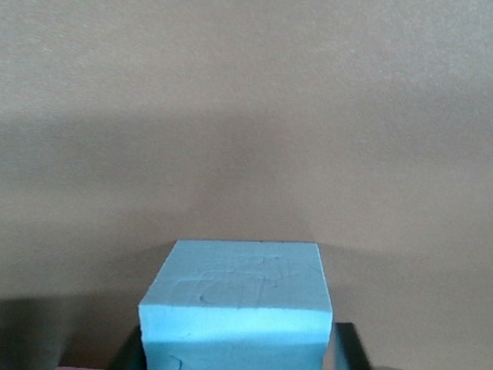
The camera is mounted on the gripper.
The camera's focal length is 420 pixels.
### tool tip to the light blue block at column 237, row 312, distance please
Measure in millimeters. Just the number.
37

